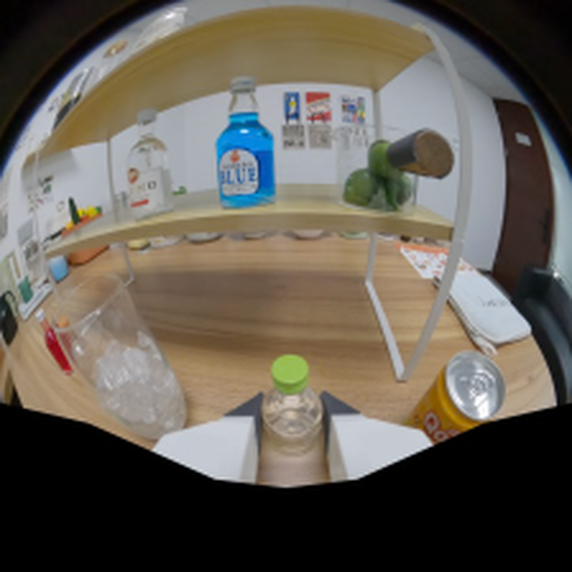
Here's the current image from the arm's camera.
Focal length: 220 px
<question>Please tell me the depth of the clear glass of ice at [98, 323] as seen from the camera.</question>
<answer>~80 millimeters</answer>
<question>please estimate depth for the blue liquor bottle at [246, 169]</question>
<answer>~120 millimeters</answer>
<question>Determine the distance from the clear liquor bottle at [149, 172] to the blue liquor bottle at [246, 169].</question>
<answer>~81 millimeters</answer>
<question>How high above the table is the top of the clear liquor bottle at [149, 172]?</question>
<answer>~241 millimeters</answer>
